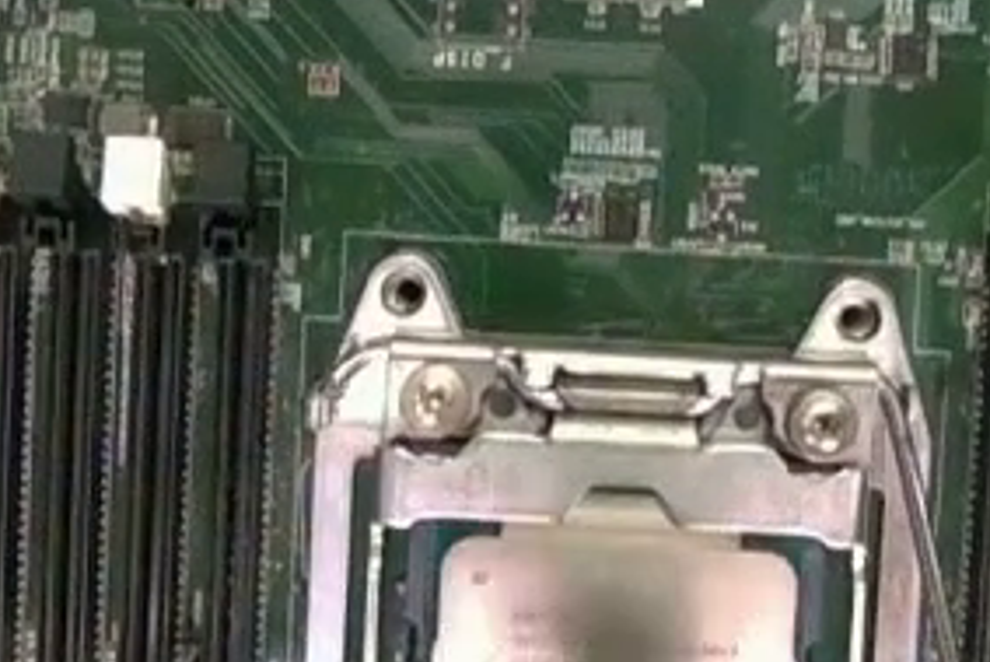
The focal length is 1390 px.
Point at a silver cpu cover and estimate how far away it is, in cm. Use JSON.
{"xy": [568, 544], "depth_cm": 16.5}
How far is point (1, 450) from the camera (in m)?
0.17
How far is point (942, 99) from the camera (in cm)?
17.1
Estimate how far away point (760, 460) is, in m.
0.17
